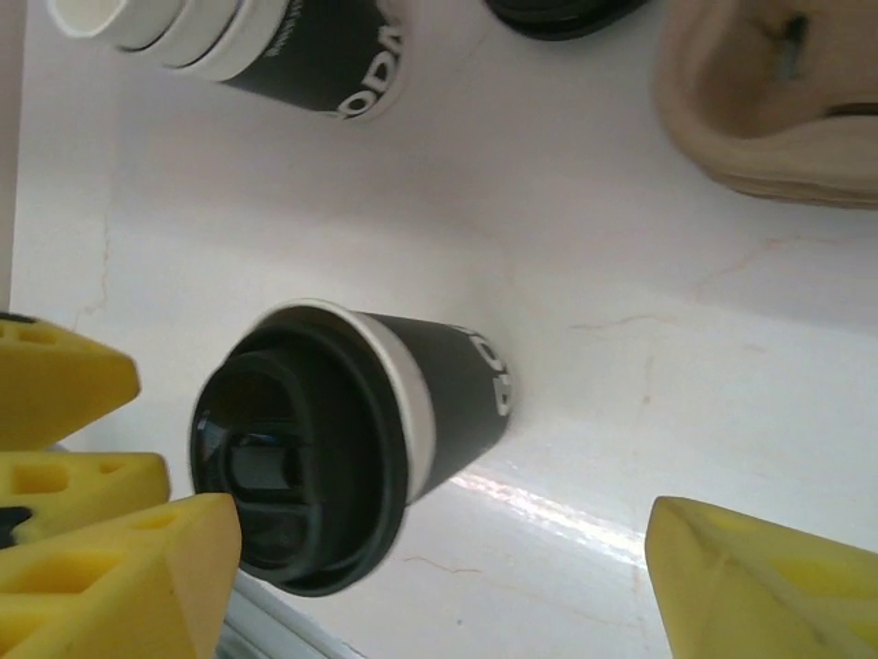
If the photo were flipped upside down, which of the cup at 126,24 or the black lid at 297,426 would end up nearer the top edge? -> The black lid
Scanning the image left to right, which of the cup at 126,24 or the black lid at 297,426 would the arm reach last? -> The black lid
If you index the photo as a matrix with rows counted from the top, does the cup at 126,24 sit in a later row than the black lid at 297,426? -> No
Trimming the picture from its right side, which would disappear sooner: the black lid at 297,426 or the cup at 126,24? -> The black lid
